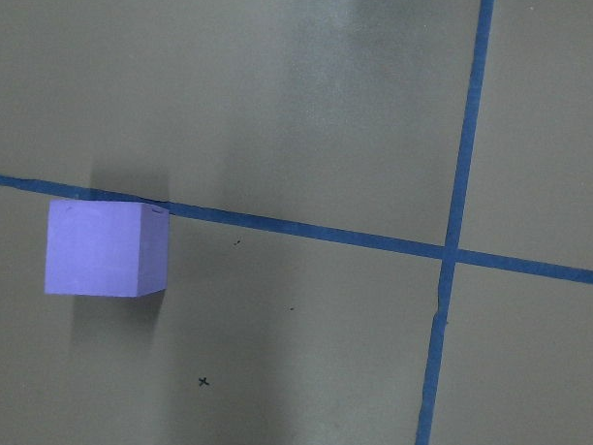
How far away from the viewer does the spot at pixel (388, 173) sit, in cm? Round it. Approximately 34 centimeters.
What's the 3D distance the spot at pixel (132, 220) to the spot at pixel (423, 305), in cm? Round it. Approximately 22 centimeters.
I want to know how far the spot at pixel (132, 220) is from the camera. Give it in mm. Approximately 281 millimeters.
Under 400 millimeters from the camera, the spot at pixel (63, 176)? Yes.
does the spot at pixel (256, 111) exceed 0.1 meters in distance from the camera Yes.
